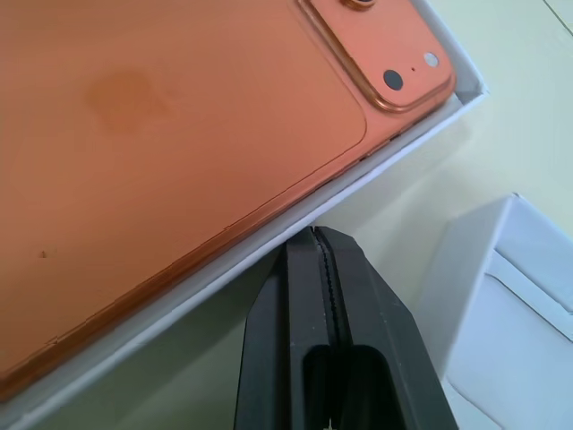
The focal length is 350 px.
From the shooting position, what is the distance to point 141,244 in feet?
0.238

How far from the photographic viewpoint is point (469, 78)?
117 mm

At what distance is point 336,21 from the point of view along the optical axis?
0.105 meters

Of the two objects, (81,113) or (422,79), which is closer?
(81,113)

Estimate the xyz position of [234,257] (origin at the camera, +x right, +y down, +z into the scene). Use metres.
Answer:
(-0.011, 0.010, 0.079)

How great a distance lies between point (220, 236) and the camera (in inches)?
3.01

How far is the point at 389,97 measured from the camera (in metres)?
0.101

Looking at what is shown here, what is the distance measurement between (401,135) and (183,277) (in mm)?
75

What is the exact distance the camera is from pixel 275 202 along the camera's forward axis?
0.270ft

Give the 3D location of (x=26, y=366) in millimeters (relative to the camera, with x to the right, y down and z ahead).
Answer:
(-46, 27, 63)

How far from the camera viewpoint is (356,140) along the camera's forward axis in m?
0.094

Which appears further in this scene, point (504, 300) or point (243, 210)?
point (504, 300)

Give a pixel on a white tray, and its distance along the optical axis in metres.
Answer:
(515, 296), 0.121 metres

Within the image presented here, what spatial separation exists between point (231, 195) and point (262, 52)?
41mm

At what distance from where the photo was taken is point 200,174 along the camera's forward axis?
0.263ft

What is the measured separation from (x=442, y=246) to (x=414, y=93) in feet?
0.167

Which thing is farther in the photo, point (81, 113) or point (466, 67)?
point (466, 67)

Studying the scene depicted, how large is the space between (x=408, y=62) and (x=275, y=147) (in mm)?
53
